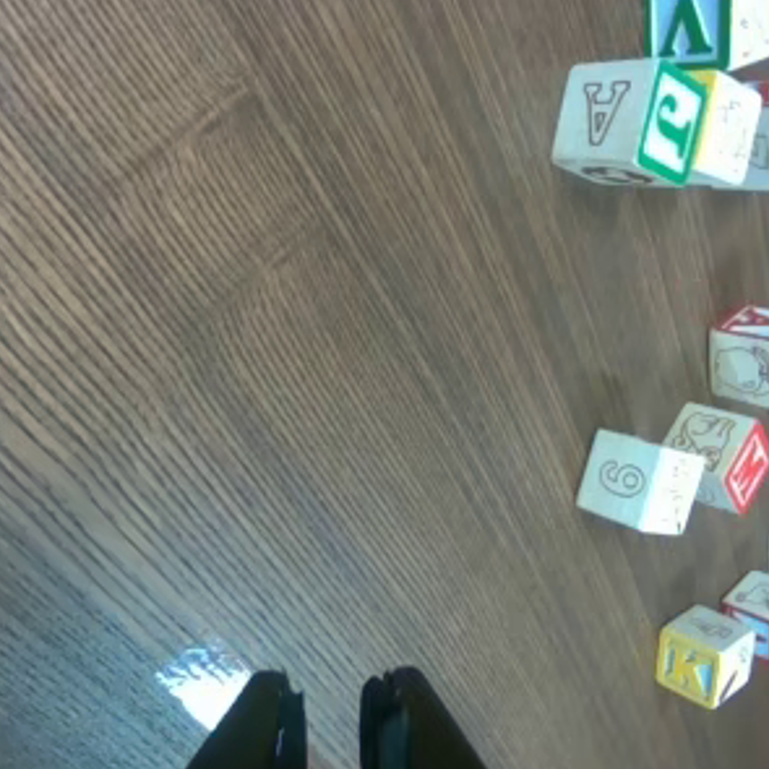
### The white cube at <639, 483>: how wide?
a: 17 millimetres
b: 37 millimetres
b

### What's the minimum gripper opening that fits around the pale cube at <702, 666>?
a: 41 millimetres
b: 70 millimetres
a

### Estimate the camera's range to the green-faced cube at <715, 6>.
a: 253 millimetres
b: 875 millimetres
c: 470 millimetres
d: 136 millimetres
a

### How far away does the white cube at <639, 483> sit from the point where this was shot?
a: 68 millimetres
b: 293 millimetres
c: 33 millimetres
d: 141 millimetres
b

